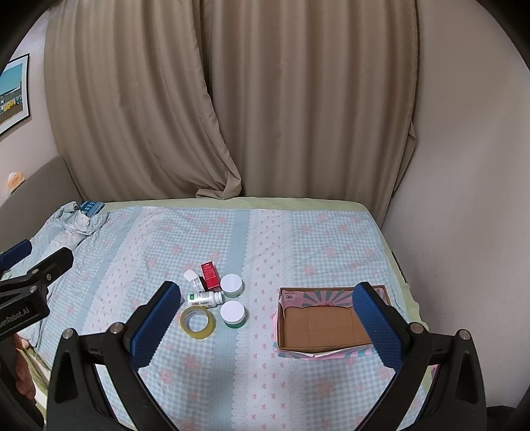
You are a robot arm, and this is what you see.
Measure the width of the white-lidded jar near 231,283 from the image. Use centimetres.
6.5 centimetres
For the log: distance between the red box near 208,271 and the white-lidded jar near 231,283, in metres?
0.087 metres
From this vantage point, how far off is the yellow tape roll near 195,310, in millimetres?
536 millimetres
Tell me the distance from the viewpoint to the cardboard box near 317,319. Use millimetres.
518 millimetres
